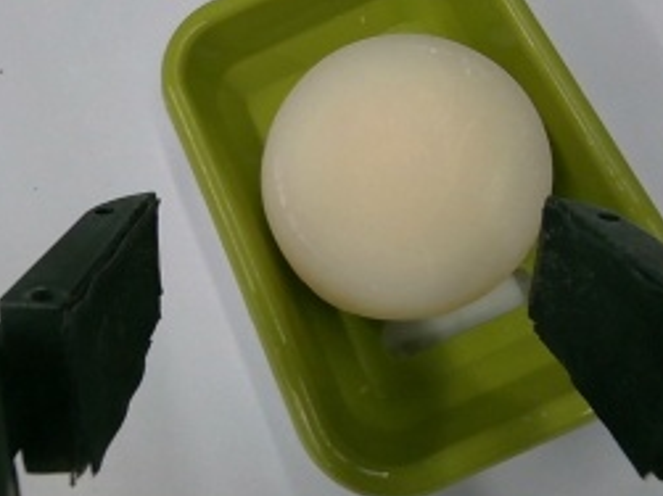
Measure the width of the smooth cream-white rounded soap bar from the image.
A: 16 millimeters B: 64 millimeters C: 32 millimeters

B

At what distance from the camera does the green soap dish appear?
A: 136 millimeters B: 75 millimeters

A

